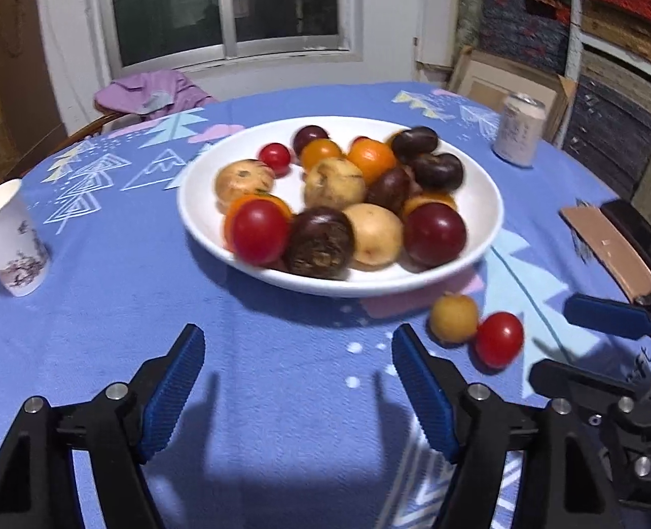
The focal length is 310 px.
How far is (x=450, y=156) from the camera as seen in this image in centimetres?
20.0

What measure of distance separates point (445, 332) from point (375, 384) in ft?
0.154

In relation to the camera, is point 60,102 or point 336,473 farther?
point 60,102

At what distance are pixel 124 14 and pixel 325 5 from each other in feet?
3.054

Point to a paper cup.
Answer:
(6, 241)

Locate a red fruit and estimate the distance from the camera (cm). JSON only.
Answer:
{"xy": [499, 338], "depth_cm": 14.2}

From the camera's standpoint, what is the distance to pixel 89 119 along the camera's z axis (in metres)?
0.954

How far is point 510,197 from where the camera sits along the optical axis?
0.930 feet

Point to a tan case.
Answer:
[617,246]

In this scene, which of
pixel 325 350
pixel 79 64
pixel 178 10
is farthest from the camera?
pixel 178 10

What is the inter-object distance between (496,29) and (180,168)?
164.4 centimetres

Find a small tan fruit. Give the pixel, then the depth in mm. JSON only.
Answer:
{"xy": [453, 317], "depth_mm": 157}

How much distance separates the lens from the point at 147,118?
851 mm

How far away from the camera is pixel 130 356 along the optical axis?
0.496 ft

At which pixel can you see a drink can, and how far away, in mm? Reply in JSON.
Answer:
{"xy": [519, 129], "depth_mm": 309}

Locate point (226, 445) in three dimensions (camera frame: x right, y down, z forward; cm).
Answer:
(-4.4, 8.6, 12.4)

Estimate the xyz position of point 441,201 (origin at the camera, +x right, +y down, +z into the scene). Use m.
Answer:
(0.081, -0.043, 0.202)

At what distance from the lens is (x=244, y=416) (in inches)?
5.33

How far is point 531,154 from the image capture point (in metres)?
0.326

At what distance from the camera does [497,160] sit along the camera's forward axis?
1.148 feet

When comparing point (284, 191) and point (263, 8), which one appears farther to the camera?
point (263, 8)

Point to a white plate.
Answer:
(370, 281)

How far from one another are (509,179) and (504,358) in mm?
258
